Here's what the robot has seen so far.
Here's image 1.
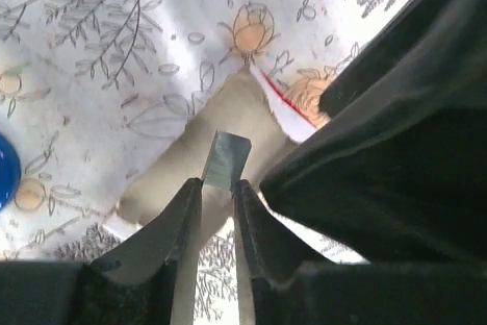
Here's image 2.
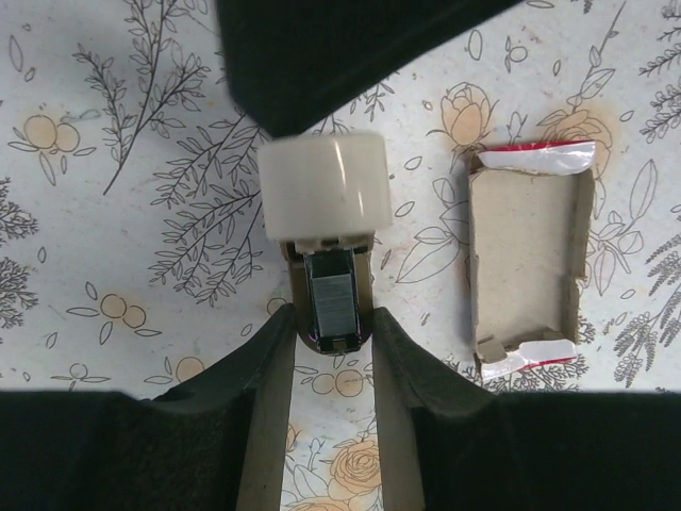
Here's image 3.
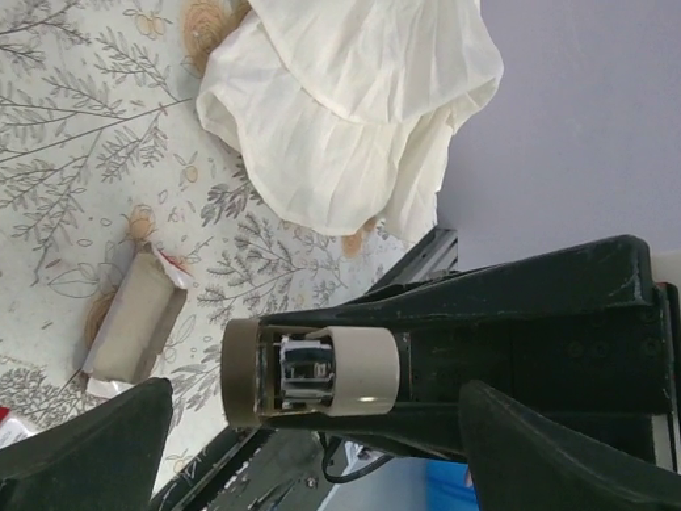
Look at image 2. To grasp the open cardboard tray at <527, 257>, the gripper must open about 4 cm.
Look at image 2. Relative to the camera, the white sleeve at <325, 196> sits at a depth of 10 cm.
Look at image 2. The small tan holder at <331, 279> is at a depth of 13 cm.
